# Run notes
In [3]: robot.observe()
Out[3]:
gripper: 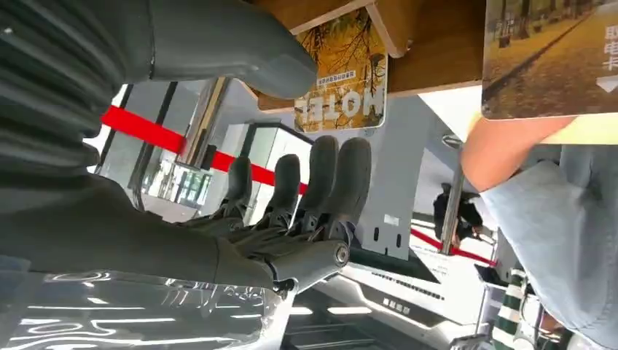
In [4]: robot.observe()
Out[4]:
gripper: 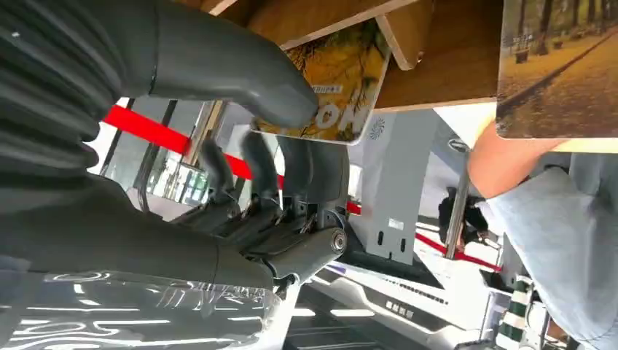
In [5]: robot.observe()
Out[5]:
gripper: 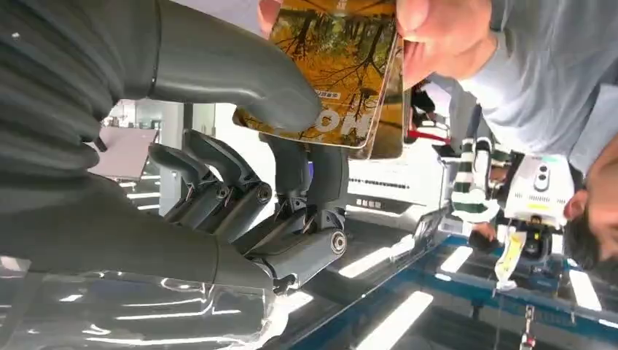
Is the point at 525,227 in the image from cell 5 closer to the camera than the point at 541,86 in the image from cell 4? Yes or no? No
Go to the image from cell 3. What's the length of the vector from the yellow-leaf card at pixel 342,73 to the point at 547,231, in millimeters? 488 mm
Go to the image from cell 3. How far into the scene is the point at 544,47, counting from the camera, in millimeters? 83 mm
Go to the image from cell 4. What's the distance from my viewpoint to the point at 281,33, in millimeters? 137 mm
